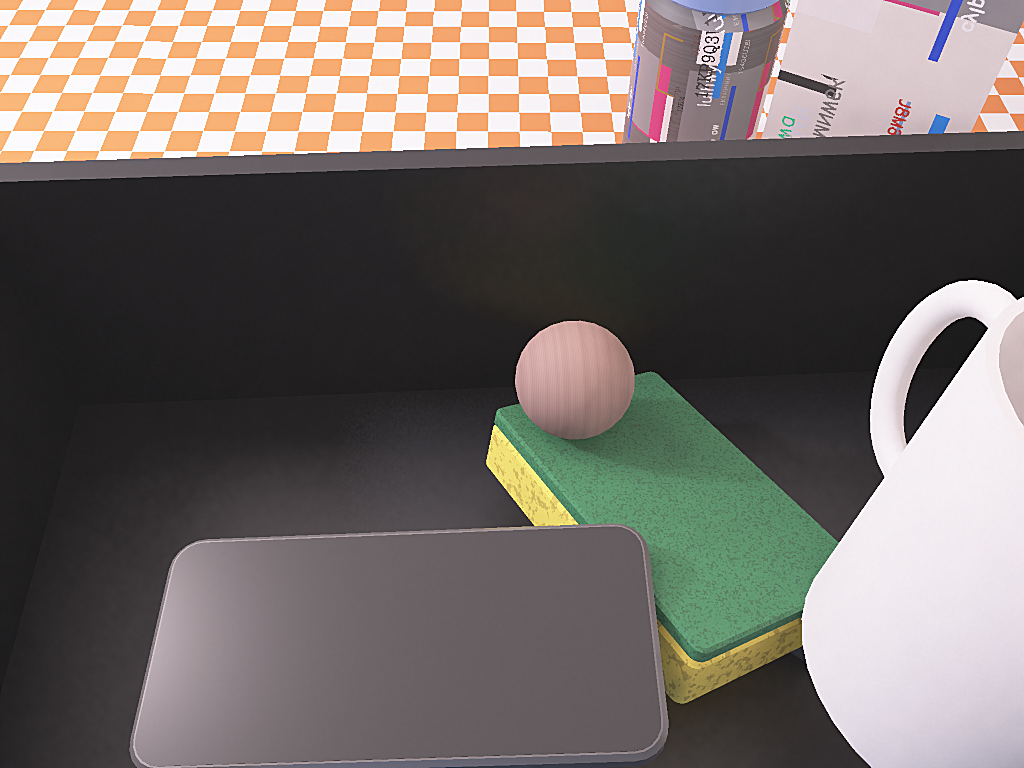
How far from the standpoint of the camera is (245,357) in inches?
14.63

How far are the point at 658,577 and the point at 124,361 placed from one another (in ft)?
0.739

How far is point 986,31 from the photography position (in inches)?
11.81

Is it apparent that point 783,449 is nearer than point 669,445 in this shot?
No

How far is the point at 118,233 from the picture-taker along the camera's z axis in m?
0.317

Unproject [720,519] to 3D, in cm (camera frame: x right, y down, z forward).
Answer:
(6.7, 4.3, 30.2)

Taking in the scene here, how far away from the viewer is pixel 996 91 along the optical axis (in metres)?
0.535

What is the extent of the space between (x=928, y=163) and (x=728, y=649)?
0.575 ft

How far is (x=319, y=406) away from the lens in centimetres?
39.0

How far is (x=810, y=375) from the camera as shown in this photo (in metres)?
0.402

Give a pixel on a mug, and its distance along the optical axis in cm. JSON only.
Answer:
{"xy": [934, 559], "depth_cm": 21.1}

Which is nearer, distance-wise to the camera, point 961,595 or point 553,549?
point 961,595

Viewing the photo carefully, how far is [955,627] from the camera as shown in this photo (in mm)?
209

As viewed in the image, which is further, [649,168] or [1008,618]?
[649,168]

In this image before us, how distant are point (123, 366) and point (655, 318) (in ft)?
0.689

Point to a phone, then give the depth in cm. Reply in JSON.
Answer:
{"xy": [407, 652], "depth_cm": 25.9}

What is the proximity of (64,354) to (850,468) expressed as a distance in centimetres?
31.0

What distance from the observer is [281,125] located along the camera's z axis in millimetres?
510

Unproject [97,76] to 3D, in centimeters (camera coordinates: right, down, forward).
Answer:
(-23.6, -17.5, 53.5)
